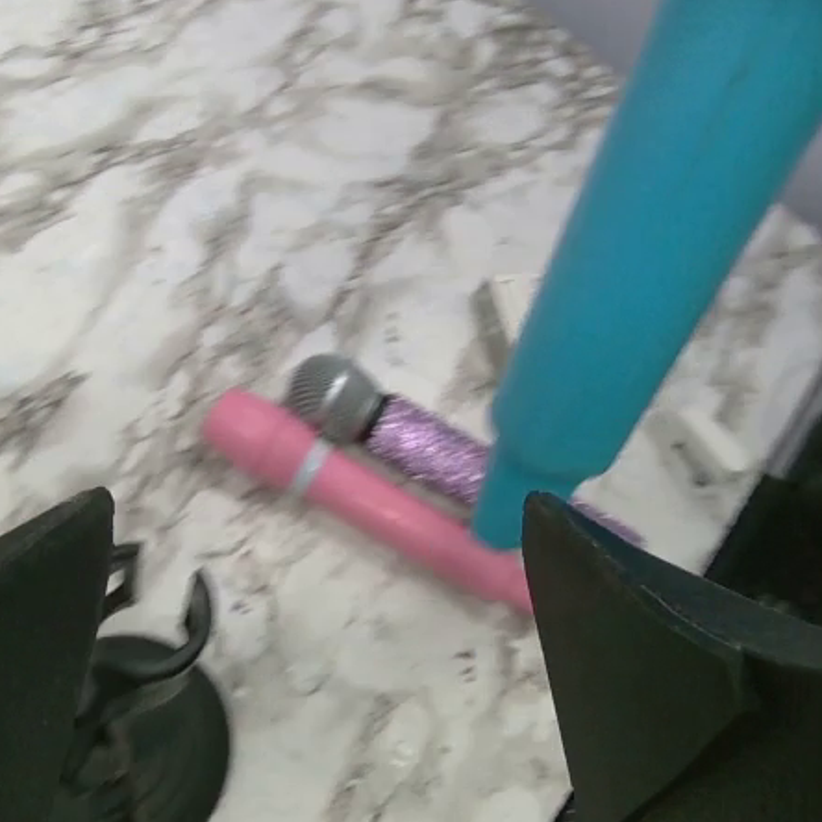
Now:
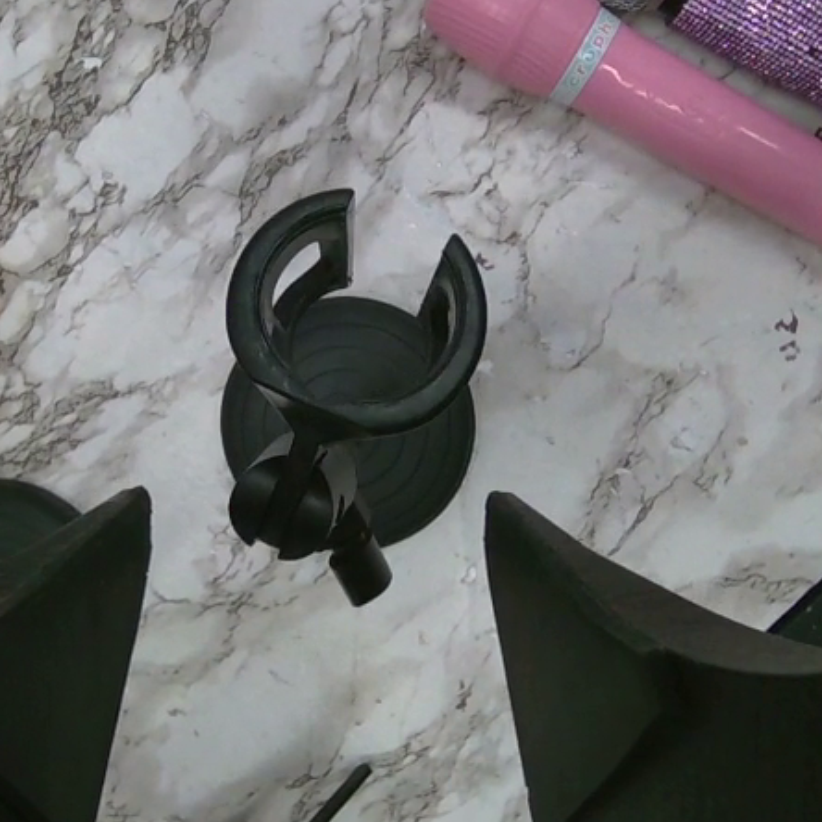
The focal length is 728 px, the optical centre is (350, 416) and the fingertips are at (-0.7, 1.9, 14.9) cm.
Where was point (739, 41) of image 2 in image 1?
[407, 463]
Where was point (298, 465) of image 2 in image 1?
[91, 721]
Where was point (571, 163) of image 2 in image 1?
[305, 536]
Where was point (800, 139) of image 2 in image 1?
[451, 525]
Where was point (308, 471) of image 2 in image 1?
[96, 726]
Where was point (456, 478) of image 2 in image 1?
[215, 795]
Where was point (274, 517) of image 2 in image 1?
[72, 761]
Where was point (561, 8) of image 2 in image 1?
[292, 435]
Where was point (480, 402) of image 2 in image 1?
[237, 726]
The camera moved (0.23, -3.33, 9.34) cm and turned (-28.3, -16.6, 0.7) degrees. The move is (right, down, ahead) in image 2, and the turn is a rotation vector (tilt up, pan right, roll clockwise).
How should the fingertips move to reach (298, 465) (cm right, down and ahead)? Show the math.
In image 1: (91, 721)
Lens distortion: small
Corrected for the turn = (91, 721) rotated by (28.3, 16.6, -0.7) degrees = (327, 339)
Parallax in y = 339 − 465 = -126 px
Pixels from centre = 339 − 416 = -77 px
Depth = (focal length × move down − pixels from centre × move ahead) / parallax = (728 × (-3.33) − (-77) × 9.34) / (-126) = (-2424.24 − (-719.18)) / (-126) = -1705.06 / (-126) = 13.5 cm
Right of the camera = (x − centre x) × depth / focal length = (298 − 350) × 13.5 / 728 = -1.0 cm
Down from the camera = (y − centre y) × depth / focal length = (465 − 416) × 13.5 / 728 = 0.9 cm
From the fingertips = (right, down, depth) − fingertips = (-1.0, 0.9, 13.5) − (-0.7, 1.9, 14.9) = (-0.3, -1.0, -1.4) cm
Between the fingers? maybe
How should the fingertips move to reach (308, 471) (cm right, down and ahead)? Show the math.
In image 1: (96, 726)
Lens distortion: small
Corrected for the turn = (96, 726) rotated by (28.3, 16.6, -0.7) degrees = (331, 343)
Parallax in y = 343 − 471 = -128 px
Pixels from centre = 343 − 416 = -73 px
Depth = (focal length × move down − pixels from centre × move ahead) / parallax = (728 × (-3.33) − (-73) × 9.34) / (-128) = (-2424.24 − (-681.82)) / (-128) = -1742.42 / (-128) = 13.6 cm
Right of the camera = (x − centre x) × depth / focal length = (308 − 350) × 13.6 / 728 = -0.8 cm
Down from the camera = (y − centre y) × depth / focal length = (471 − 416) × 13.6 / 728 = 1.0 cm
From the fingertips = (right, down, depth) − fingertips = (-0.8, 1.0, 13.6) − (-0.7, 1.9, 14.9) = (-0.1, -0.9, -1.3) cm
Between the fingers? maybe
